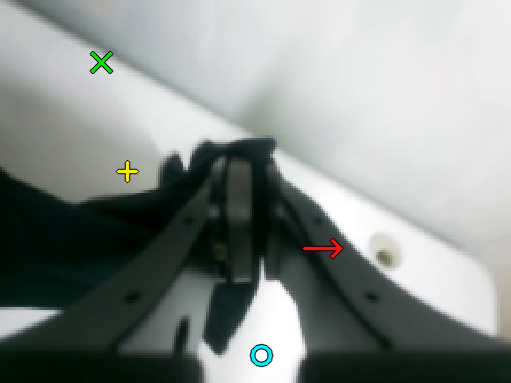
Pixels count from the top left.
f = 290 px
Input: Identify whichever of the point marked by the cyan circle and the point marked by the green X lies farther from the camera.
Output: the point marked by the green X
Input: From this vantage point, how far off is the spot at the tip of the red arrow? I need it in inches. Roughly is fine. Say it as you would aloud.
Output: three inches
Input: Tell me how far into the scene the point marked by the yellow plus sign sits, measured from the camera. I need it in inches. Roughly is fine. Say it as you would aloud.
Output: seventeen inches
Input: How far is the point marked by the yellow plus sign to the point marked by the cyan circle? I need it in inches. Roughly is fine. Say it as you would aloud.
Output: thirteen inches
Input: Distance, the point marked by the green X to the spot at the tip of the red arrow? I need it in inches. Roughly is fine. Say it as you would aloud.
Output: twenty-three inches
